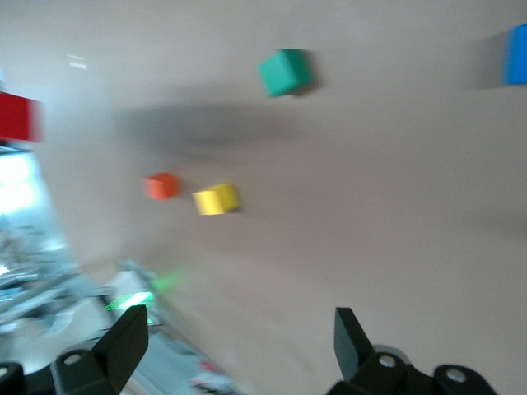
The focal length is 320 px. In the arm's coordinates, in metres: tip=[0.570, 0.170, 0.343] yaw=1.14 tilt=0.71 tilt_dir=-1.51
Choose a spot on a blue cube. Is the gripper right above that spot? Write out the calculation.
Blue cube: pixel (515, 57)
Spot straight below the gripper: (414, 153)
Gap right in the image ≈ 0.078 m
Gap up in the image ≈ 0.117 m
Image right, in the arm's axes = (cos(yaw), sin(yaw)) = (cos(1.14), sin(1.14)) = (0.418, 0.909)
Image up, in the arm's axes = (-sin(yaw), cos(yaw)) = (-0.909, 0.418)
Move = gap right × image right + gap up × image up = 0.078 × (0.418, 0.909) + 0.117 × (-0.909, 0.418) = (-0.074, 0.120) m
Target = tip + move = (0.570, 0.170) + (-0.074, 0.120) = (0.496, 0.290) m
Distance to move = √((-0.074)² + 0.120²) = 0.141 m
Lined up (within 0.02 m)? 0.141 ≥ 0.02, so no
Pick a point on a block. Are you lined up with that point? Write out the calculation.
Block: pixel (284, 73)
Spot straight below the gripper: (414, 153)
Gap right in the image ≈ -0.175 m
Gap up in the image ≈ 0.096 m
Image right, in the arm's axes = (cos(yaw), sin(yaw)) = (cos(1.14), sin(1.14)) = (0.418, 0.909)
Image up, in the arm's axes = (-sin(yaw), cos(yaw)) = (-0.909, 0.418)
Move = gap right × image right + gap up × image up = -0.175 × (0.418, 0.909) + 0.096 × (-0.909, 0.418) = (-0.160, -0.119) m
Target = tip + move = (0.570, 0.170) + (-0.160, -0.119) = (0.410, 0.051) m
Distance to move = √((-0.160)² + (-0.119)²) = 0.199 m
Lined up (within 0.02 m)? 0.199 ≥ 0.02, so no
